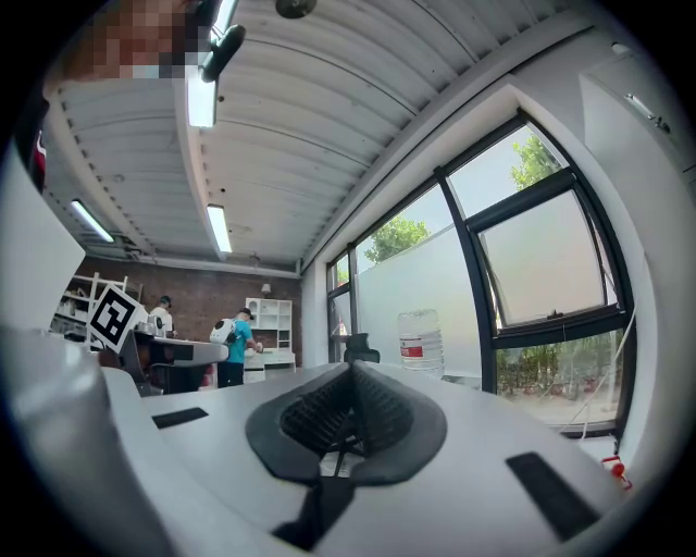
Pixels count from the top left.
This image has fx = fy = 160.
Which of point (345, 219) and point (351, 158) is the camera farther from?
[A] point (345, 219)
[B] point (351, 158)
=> A
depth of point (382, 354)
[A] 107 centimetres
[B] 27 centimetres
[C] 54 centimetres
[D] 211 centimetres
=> D
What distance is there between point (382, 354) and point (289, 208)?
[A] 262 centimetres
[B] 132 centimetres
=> A
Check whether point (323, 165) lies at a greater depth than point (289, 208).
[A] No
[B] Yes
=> A
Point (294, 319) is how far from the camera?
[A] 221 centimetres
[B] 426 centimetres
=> B
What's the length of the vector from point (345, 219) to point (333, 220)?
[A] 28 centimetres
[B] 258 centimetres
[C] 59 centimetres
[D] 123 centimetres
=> A
